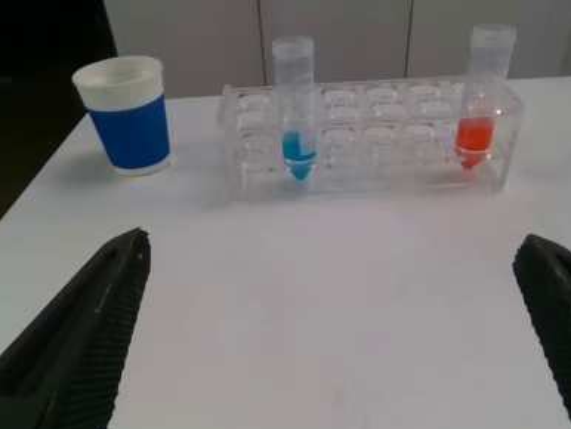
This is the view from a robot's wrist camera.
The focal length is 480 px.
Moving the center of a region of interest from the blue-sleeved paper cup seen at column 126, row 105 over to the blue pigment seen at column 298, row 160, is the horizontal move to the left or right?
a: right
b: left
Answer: a: right
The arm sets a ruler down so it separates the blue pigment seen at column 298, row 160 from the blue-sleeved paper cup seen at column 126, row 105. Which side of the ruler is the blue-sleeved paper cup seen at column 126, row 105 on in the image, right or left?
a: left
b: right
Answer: a: left
